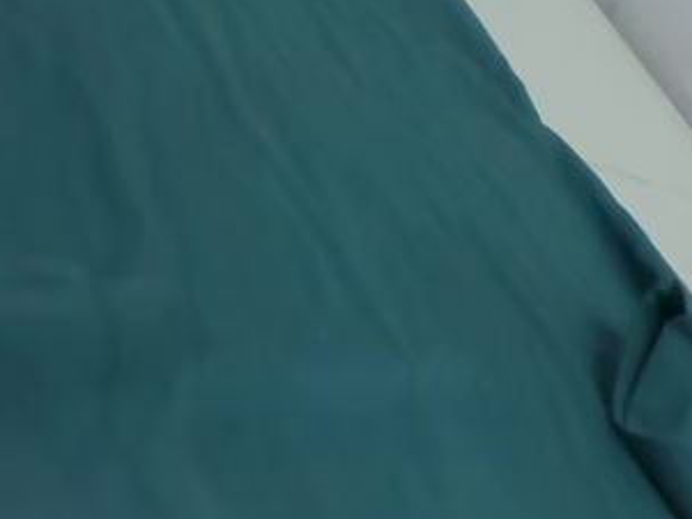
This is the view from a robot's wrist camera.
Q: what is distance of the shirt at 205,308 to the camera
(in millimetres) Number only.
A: 368
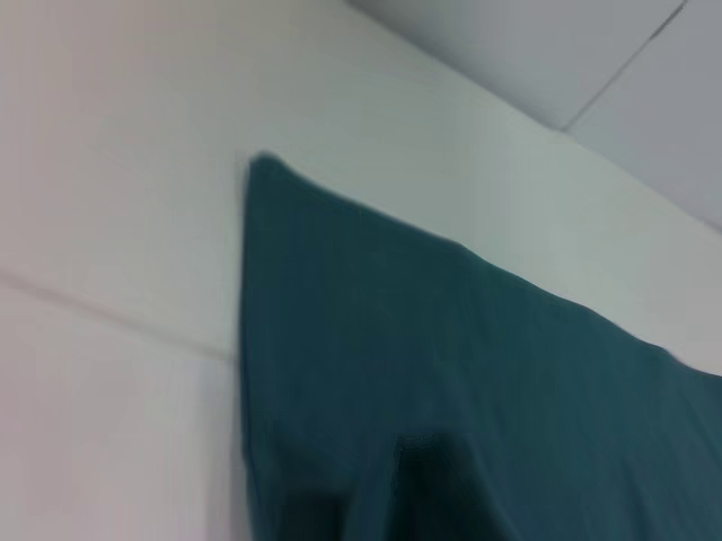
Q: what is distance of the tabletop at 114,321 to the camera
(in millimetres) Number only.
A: 310
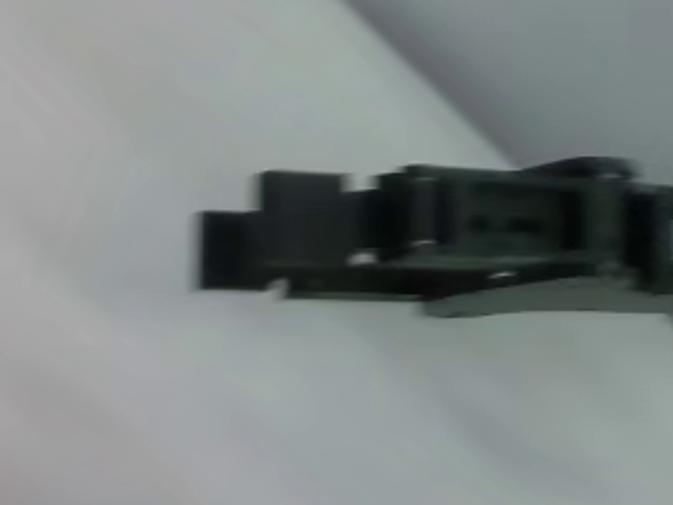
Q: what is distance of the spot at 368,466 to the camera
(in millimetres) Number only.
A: 424
